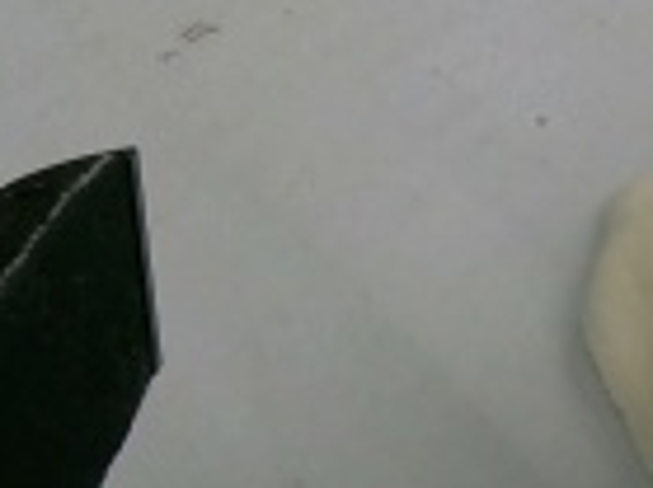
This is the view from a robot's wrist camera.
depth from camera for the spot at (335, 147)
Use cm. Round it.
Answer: 21 cm.
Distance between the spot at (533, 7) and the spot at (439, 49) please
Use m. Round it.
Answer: Straight line: 0.03 m.
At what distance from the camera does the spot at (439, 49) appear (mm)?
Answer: The camera is 226 mm from the spot at (439, 49).
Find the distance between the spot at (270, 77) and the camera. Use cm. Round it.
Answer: About 23 cm.
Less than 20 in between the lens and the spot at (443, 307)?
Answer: yep
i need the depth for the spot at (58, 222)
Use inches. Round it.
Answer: Estimated at 3 in.
